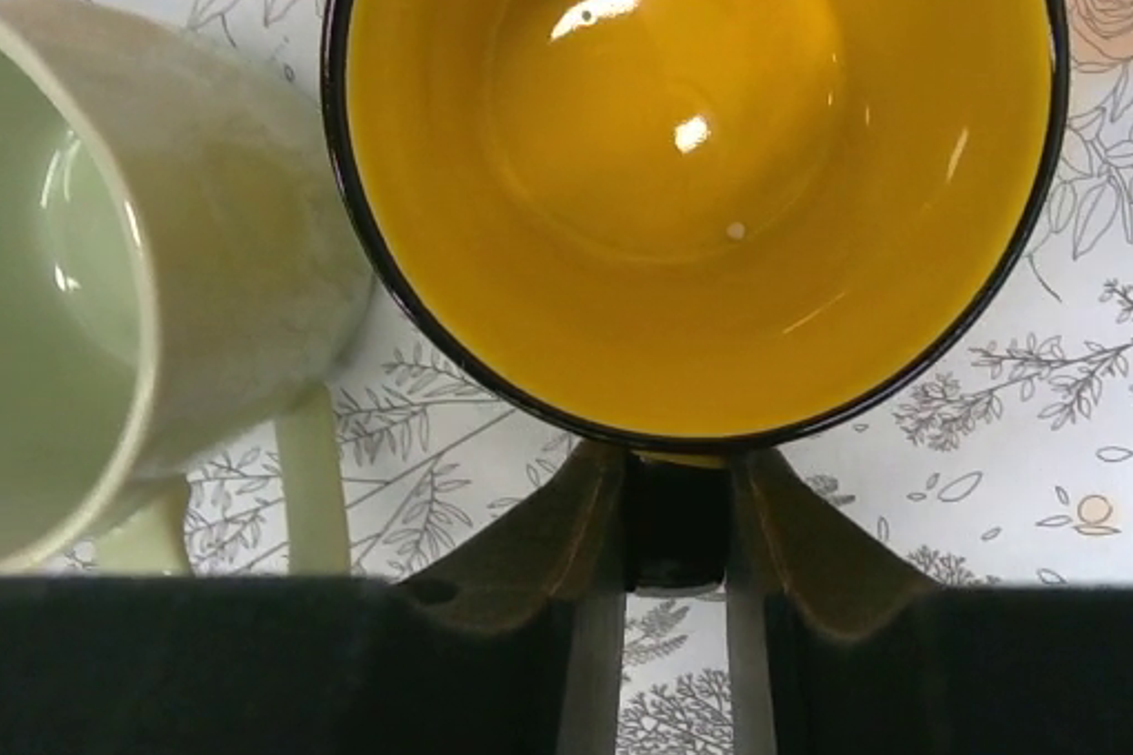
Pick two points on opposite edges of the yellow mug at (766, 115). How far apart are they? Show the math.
Actual span ≈ 9.1 cm
Edge pixels: (325, 115), (1063, 115)
Apparent span = 1063 - 325 = 738 px
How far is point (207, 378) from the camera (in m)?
0.126
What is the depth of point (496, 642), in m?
0.059
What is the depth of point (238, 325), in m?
0.132
